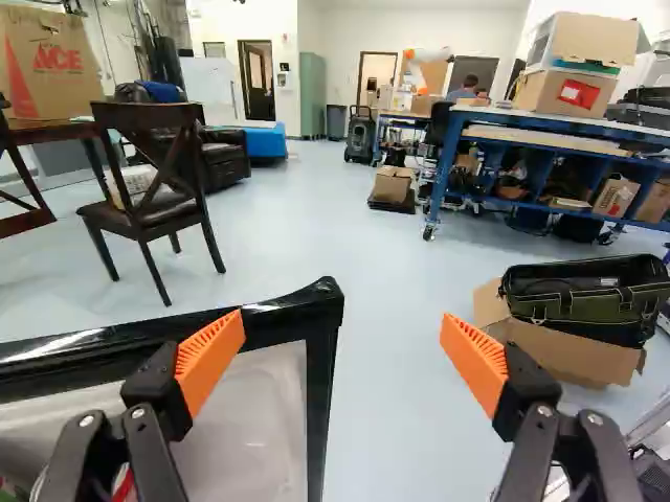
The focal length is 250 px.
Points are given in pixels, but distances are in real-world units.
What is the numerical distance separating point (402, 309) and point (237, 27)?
740.4cm

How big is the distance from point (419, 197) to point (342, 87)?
5.202 metres

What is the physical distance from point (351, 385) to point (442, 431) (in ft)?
1.157

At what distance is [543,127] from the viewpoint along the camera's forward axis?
1553mm

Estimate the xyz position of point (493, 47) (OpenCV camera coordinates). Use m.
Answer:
(3.233, -4.653, 5.340)

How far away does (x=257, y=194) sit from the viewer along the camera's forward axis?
2.759 metres

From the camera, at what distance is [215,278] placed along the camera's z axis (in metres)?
1.469

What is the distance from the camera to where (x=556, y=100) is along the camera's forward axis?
148.0 centimetres

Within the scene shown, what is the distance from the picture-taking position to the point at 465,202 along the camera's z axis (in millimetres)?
2879

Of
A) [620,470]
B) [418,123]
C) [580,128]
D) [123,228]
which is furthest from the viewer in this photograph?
[418,123]

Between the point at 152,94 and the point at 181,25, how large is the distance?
5358 millimetres

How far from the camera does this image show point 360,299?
56.15 inches

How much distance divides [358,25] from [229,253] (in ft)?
22.610

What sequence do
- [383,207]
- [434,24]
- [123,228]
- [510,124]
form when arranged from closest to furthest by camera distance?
[123,228] → [510,124] → [383,207] → [434,24]

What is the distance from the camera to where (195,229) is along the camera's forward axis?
6.465 ft

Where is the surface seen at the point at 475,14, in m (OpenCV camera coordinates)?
(2.766, -5.235, 5.153)

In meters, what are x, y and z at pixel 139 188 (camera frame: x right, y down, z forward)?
(-0.940, -0.329, 1.134)

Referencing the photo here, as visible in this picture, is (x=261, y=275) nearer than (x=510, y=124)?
Yes

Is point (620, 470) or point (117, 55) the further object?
point (117, 55)

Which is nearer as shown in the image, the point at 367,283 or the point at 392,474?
the point at 392,474

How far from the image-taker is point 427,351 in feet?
3.799

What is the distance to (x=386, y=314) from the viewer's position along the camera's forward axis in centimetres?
134.2

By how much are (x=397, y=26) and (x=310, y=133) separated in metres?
3.041
